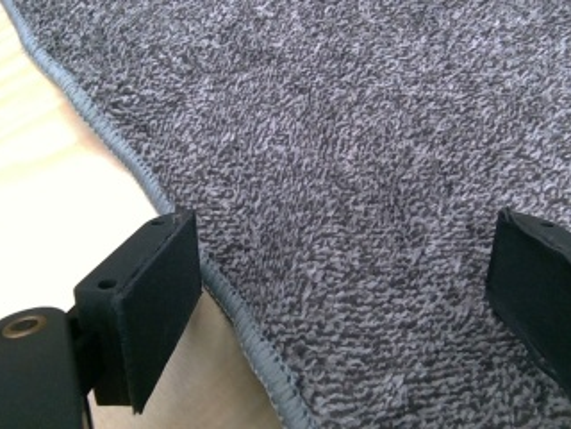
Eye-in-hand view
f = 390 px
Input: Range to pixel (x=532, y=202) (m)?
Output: 0.095 m
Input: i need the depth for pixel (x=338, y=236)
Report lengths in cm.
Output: 9.4 cm
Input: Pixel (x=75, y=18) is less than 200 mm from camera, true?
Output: Yes
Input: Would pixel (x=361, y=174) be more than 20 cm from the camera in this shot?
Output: No
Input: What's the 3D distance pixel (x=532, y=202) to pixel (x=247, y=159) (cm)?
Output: 7.5 cm
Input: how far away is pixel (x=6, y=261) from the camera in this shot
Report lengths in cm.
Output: 11.4 cm
